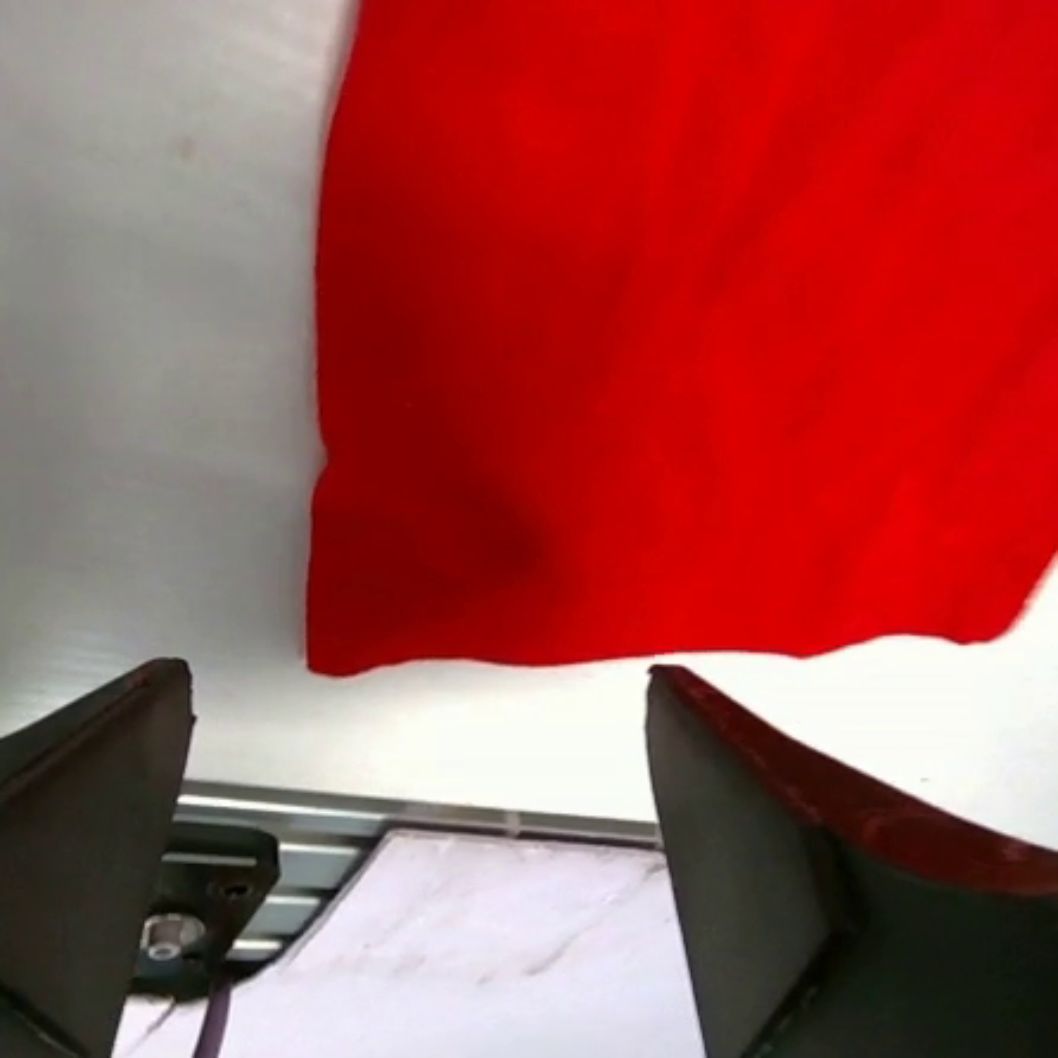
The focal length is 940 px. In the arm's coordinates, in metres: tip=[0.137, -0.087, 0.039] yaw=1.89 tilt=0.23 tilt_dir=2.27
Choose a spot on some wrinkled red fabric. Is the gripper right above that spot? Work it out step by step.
Wrinkled red fabric: pixel (753, 326)
Where the gripper would land: (380, 545)
Error right in the image ≈ 0.063 m
Error up in the image ≈ 0.039 m
Image right, in the arm's axes = (cos(yaw), sin(yaw)) = (cos(1.89), sin(1.89)) = (-0.314, 0.949)
Image up, in the arm's axes = (-sin(yaw), cos(yaw)) = (-0.949, -0.314)
Move = error right · image right + error up · image up = 0.063 · (-0.314, 0.949) + 0.039 · (-0.949, -0.314) = (-0.057, 0.048) m
Target = tip + move = (0.137, -0.087) + (-0.057, 0.048) = (0.080, -0.039) m
Length of the move = √((-0.057)² + 0.048²) = 0.075 m
Lined up (within 0.02 m)? 0.075 ≥ 0.02, so no
